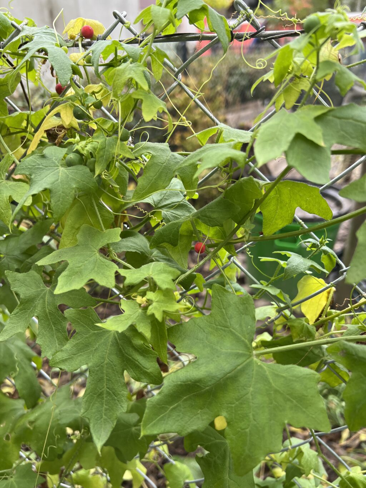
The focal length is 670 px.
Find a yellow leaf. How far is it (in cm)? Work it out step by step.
Location: (54, 123)
Edge pixels: (26, 151), (72, 108)
Apparent span = sqrt((72 - 26)^2 + (151 - 108)^2) = 63 px
True span ≈ 4.6 cm
Distance = focal length * true span / apparent span = 670 * 4.6 / 63 = 48.9 cm
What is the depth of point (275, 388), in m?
0.40
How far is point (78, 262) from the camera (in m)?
0.44
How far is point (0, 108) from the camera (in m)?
0.54
